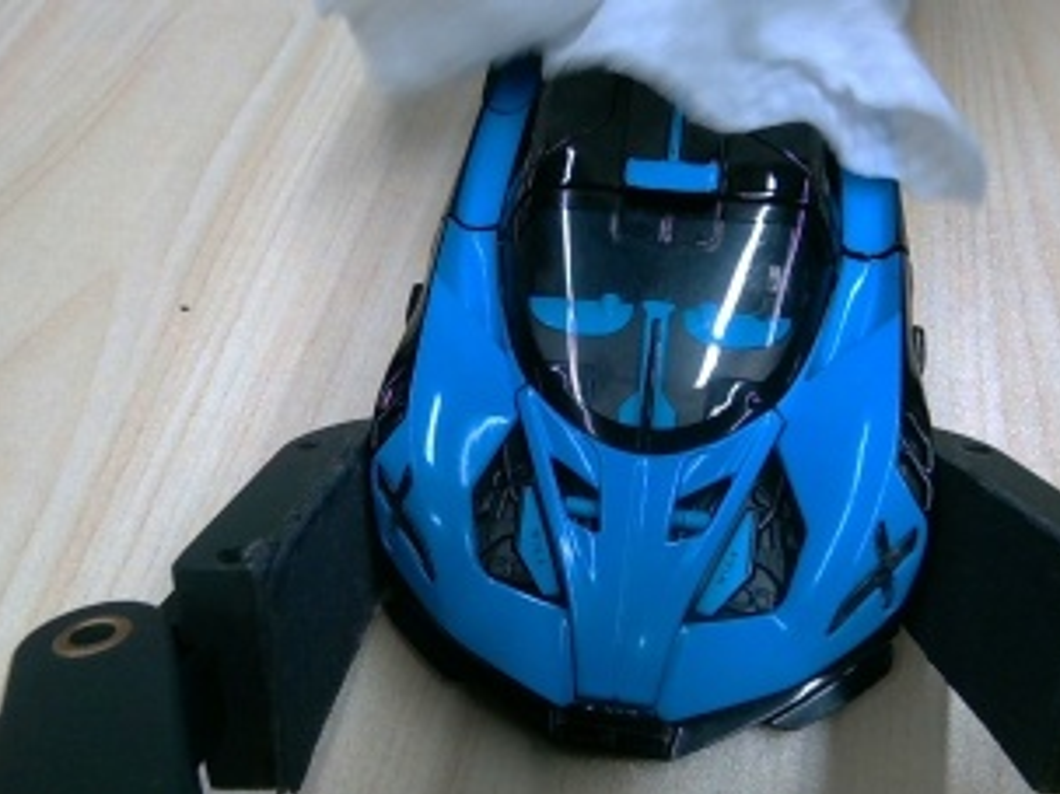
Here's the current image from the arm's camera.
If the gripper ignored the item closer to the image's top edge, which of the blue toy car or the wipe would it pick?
The blue toy car.
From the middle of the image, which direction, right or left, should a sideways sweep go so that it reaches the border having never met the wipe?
Left.
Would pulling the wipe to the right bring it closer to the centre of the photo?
No.
